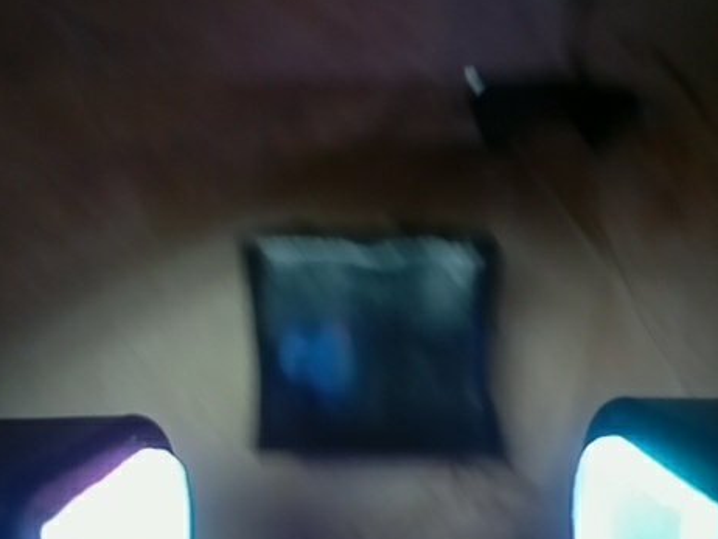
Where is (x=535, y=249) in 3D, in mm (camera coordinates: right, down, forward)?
(40, -5, 117)

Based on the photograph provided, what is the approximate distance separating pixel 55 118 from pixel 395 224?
0.077 metres

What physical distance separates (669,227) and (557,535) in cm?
6.7

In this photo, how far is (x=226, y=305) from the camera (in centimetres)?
12.2

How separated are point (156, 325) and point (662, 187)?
0.117 meters

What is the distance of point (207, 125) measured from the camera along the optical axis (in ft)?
0.379

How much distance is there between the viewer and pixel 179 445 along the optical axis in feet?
0.368

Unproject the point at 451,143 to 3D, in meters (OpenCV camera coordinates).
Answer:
(0.023, -0.031, 0.126)

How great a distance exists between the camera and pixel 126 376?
11.8cm

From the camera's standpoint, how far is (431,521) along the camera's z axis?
10.3cm

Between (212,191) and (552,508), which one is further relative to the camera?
(212,191)

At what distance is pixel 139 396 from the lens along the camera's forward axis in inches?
4.58

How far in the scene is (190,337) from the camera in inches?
4.72

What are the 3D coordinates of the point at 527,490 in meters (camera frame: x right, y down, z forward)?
(0.034, 0.045, 0.103)

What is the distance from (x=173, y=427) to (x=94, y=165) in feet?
0.200

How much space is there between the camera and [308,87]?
0.389 ft

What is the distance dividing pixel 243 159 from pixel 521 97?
0.067m

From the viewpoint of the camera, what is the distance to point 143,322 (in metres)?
0.121

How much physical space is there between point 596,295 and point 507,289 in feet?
0.063
